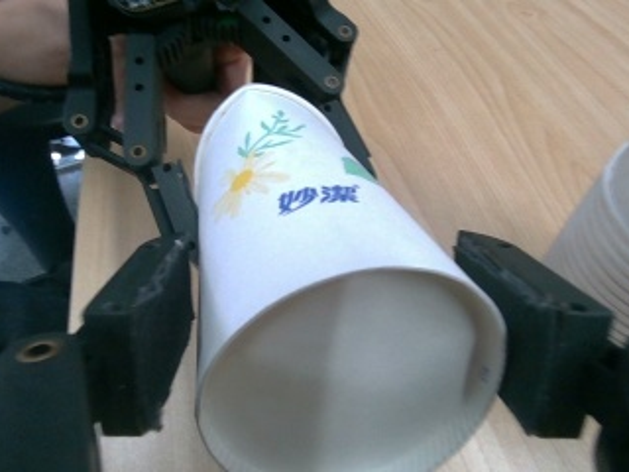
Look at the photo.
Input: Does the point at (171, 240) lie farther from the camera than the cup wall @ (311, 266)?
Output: Yep
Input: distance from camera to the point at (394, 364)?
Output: About 7.8 centimetres
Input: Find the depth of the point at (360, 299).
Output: About 7.4 centimetres
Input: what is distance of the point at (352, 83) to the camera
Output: About 35.3 centimetres
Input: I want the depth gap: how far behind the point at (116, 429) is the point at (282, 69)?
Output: About 9.2 centimetres
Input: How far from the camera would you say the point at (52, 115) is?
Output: About 36.7 centimetres
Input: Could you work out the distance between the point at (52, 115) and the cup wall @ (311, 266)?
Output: About 40.2 centimetres
